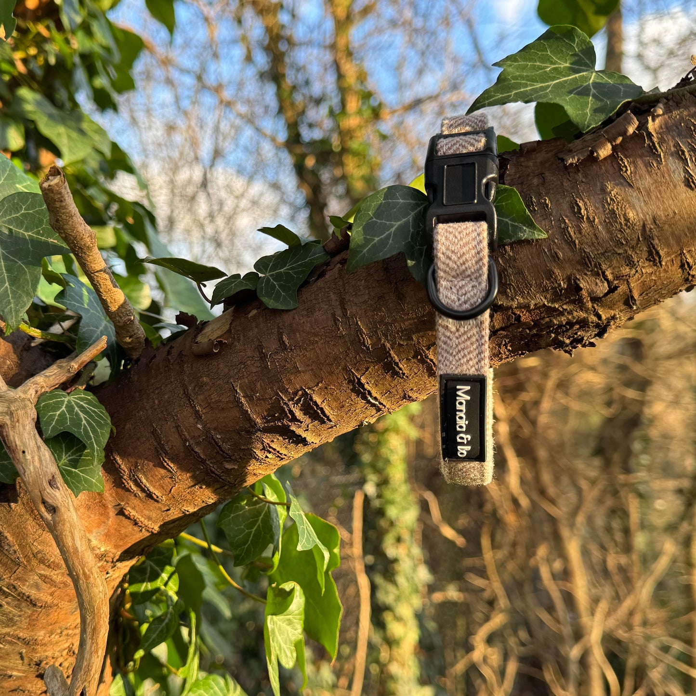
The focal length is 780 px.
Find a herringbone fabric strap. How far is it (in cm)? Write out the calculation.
Pixel: (464, 294)
Edges: (458, 116), (469, 483)
Size in the image = sqrt((469 - 458)^2 + (483 - 116)^2) = 367 px
Physical size ≈ 14.4 cm
Depth = focal length * physical size / size in the image = 780 * 14.4 / 367 = 30.6 cm
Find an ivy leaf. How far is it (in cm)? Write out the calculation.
Pixel: (561, 79)
Edges: (494, 63), (642, 88)
Size in the image = sqrt((642 - 494)^2 + (88 - 63)^2) = 150 px
Physical size ≈ 6.6 cm
Depth = focal length * physical size / size in the image = 780 * 6.6 / 150 = 34.3 cm
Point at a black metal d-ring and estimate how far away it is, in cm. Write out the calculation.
Pixel: (464, 312)
Edges: (431, 303), (497, 288)
Size in the image = sqrt((497 - 431)^2 + (303 - 288)^2) = 68 px
Physical size ≈ 2.6 cm
Depth = focal length * physical size / size in the image = 780 * 2.6 / 68 = 29.8 cm
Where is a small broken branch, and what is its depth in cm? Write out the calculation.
Pixel: (90, 259)
Edges: (46, 175), (139, 354)
Size in the image = sqrt((139 - 46)^2 + (354 - 175)^2) = 202 px
Physical size ≈ 9.0 cm
Depth = focal length * physical size / size in the image = 780 * 9.0 / 202 = 34.8 cm
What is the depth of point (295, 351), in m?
0.344
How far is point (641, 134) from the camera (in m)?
0.311
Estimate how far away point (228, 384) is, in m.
0.355
